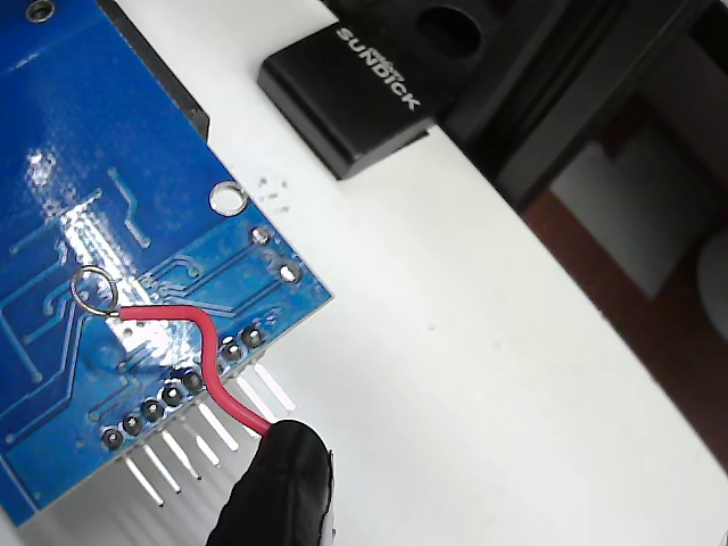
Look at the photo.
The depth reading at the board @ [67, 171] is 6.0 in.
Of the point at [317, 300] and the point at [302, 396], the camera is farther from the point at [302, 396].
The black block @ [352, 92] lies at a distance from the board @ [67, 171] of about 4.6 in.
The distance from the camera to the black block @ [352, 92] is 9.8 in.
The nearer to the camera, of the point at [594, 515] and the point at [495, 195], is the point at [594, 515].
